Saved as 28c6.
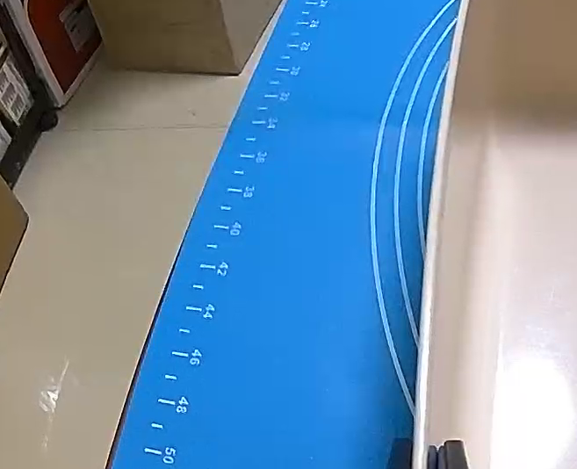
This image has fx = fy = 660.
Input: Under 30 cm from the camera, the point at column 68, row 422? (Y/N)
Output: N
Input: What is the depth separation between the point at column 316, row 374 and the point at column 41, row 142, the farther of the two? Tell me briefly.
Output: The point at column 41, row 142 is 78.2 cm farther back.
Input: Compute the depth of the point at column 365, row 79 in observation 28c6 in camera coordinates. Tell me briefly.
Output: Roughly 31.1 cm.
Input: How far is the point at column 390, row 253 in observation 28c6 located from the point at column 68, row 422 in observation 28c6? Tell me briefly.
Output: It comes to 60.3 cm.
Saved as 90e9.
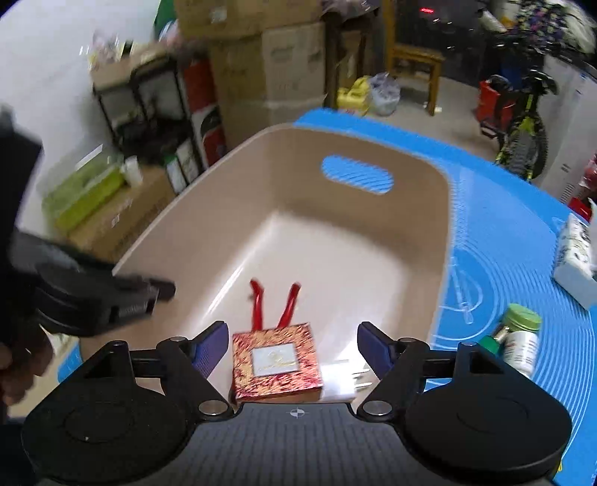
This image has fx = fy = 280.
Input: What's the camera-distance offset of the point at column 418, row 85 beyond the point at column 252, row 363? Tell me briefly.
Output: My estimate is 172.4 cm.
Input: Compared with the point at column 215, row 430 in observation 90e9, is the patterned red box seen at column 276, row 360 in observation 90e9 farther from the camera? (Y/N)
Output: Y
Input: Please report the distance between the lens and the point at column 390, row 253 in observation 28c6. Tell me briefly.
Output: 25.3 cm, roughly.
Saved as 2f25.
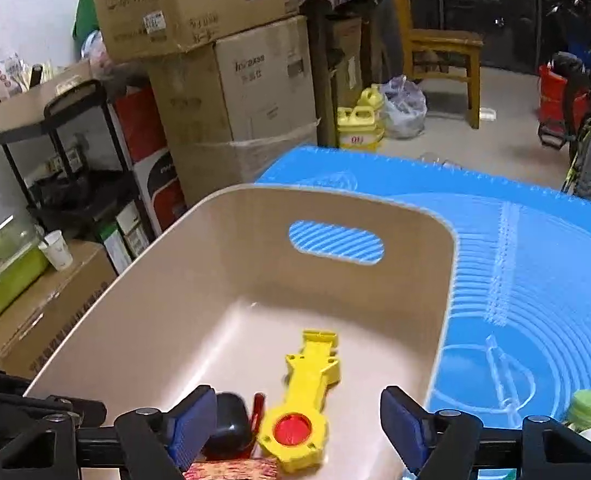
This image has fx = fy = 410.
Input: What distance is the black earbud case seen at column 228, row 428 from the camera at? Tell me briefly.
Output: It's roughly 24.1 cm from the lens.
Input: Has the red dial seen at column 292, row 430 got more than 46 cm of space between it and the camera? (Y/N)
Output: N
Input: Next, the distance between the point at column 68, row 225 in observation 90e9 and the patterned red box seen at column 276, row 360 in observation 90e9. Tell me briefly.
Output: About 88.8 cm.
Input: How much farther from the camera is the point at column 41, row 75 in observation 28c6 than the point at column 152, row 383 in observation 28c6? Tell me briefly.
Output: 73.8 cm.
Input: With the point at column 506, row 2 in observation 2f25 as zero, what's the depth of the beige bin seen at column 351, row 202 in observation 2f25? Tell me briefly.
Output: That's about -199.1 cm.
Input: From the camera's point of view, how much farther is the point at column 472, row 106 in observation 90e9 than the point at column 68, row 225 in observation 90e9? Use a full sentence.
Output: The point at column 472, row 106 in observation 90e9 is farther by 106.0 cm.
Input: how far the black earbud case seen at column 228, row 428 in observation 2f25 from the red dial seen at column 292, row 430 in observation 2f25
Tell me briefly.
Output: That's roughly 4.3 cm.
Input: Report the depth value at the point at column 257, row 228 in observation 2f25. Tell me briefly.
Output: 34.3 cm or so.
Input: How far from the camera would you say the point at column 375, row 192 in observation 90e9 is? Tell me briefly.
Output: 28.9 cm or so.
